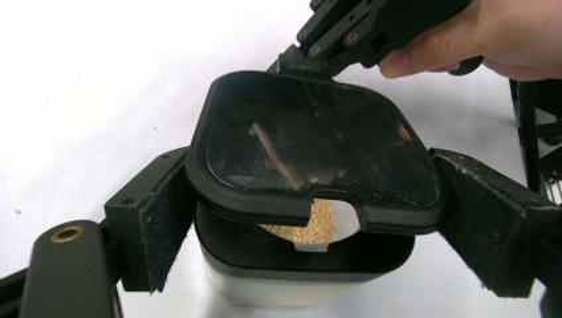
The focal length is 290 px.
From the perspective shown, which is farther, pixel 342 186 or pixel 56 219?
pixel 56 219

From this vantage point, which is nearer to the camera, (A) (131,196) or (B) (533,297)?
(A) (131,196)

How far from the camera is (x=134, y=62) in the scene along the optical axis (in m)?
0.23

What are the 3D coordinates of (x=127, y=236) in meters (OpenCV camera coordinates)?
(-0.036, 0.018, 0.067)

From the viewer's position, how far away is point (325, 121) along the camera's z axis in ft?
0.30

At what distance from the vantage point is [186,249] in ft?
0.52

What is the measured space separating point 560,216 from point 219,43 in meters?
0.26

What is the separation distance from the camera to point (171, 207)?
0.260 feet

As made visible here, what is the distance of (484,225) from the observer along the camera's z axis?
0.241 ft

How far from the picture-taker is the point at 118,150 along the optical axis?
0.19 m

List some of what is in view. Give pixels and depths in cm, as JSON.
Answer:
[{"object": "black lid", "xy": [312, 153], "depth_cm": 8.1}]

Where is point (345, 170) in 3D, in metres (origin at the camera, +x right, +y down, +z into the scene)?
(0.017, 0.003, 0.078)

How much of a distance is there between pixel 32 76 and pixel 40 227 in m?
0.12

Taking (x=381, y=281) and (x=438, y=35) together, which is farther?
(x=381, y=281)

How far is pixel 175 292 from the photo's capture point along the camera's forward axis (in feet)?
0.48

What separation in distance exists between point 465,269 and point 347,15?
0.555ft

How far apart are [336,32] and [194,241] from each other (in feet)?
0.45

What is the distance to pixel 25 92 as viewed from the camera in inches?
7.87
